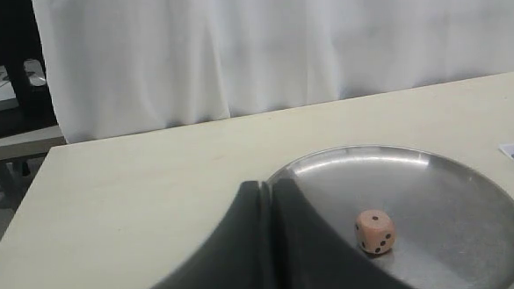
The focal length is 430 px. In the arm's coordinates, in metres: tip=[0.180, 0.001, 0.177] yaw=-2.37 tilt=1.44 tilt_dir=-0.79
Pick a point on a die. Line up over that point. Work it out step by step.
Die: pixel (374, 232)
Where the gripper would land: below the picture
Error right in the picture ≈ 0.083 m
Error up in the picture ≈ 0.193 m
Picture right, in the arm's axes = (cos(yaw), sin(yaw)) = (cos(-2.37), sin(-2.37)) = (-0.717, -0.697)
Picture up, in the arm's axes = (-sin(yaw), cos(yaw)) = (0.697, -0.717)
Move = error right × picture right + error up × picture up = 0.083 × (-0.717, -0.697) + 0.193 × (0.697, -0.717) = (0.075, -0.196) m
Target = tip + move = (0.180, 0.001) + (0.075, -0.196) = (0.255, -0.195) m
Distance to move = √(0.075² + (-0.196)²) = 0.210 m
Already lined up (within 0.02 m)? 0.210 ≥ 0.02, so no
